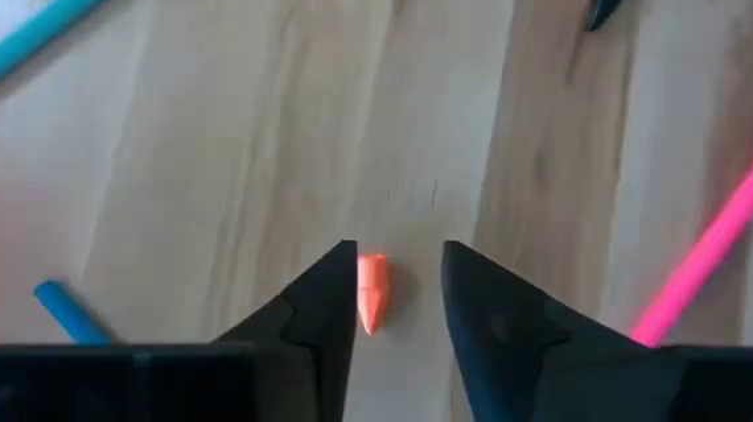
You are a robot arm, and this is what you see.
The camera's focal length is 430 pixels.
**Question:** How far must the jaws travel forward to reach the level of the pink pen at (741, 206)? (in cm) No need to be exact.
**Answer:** 3 cm

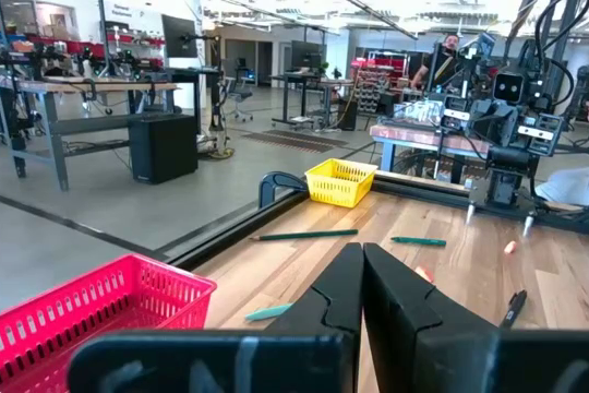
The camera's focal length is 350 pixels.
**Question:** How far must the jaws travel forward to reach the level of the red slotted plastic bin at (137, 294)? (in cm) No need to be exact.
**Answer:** 20 cm

